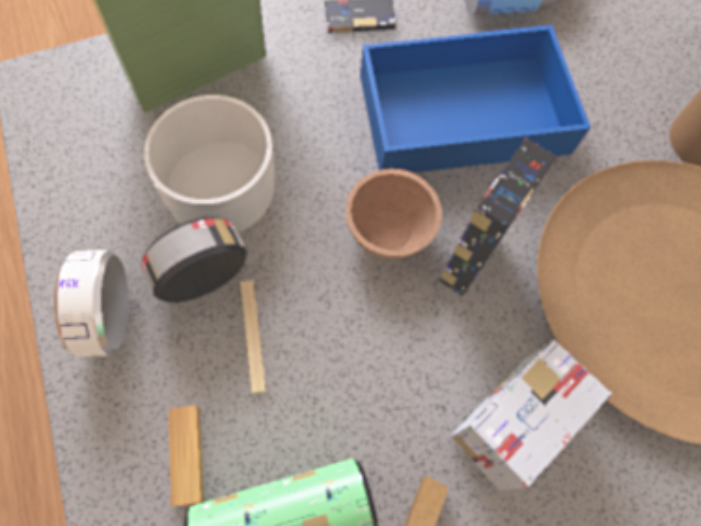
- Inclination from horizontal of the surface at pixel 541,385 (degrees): 0 degrees
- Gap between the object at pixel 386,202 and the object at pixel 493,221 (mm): 21 millimeters
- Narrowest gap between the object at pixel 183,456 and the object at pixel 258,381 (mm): 45 millimeters
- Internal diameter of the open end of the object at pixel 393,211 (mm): 75 millimeters
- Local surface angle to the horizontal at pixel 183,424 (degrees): 0 degrees
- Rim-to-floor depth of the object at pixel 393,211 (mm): 41 millimeters
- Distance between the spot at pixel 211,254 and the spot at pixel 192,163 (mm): 152 millimeters
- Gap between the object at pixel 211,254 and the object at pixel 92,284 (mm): 20 millimeters
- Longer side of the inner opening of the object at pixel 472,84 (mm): 187 millimeters
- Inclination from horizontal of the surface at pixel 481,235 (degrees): 90 degrees
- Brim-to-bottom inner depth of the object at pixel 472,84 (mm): 44 millimeters
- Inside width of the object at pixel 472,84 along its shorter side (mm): 116 millimeters
